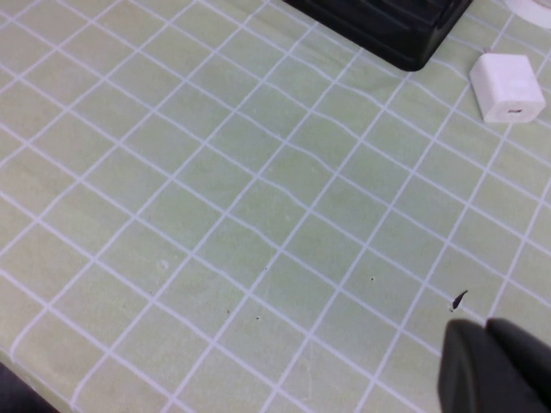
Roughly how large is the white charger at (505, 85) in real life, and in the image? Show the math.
True size ≈ 6.3 cm
Edge pixels: (494, 53), (518, 122)
Apparent size = sqrt((518 - 494)^2 + (122 - 53)^2) = 73 px
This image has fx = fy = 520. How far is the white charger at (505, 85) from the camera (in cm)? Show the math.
Depth = focal length * true size / apparent size = 520 * 6.3 / 73 = 44.9 cm
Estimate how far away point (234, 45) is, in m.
0.449
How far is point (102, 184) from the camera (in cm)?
37.1
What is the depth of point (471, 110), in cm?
45.8
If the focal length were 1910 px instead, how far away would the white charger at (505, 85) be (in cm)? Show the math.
Depth = focal length * true size / apparent size = 1910 * 6.3 / 73 = 164.8 cm
